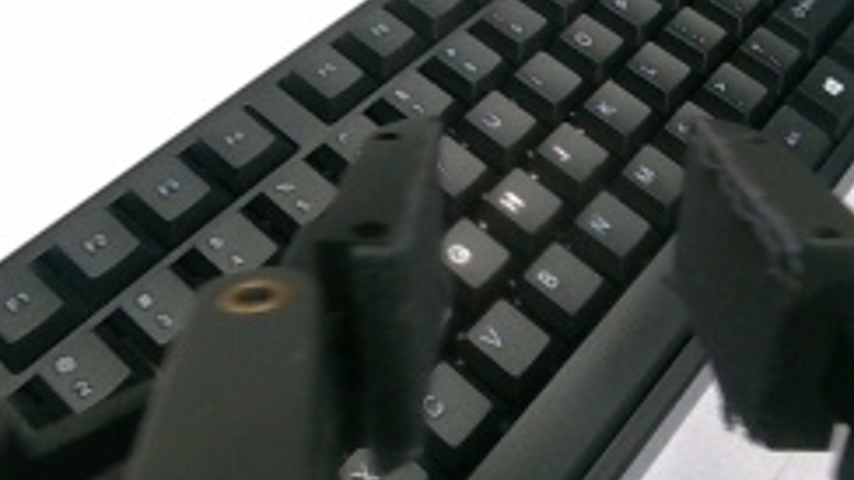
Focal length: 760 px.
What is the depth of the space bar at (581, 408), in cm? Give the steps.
Actual size ≈ 1.5 cm
Endpoints: (552, 384), (611, 433)
Size in the image = sqrt((611 - 552)^2 + (433 - 384)^2) = 77 px
Depth = focal length * actual size / size in the image = 760 * 1.5 / 77 = 14.8 cm
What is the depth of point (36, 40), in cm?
21.3
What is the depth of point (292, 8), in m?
0.227
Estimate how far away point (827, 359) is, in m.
0.086
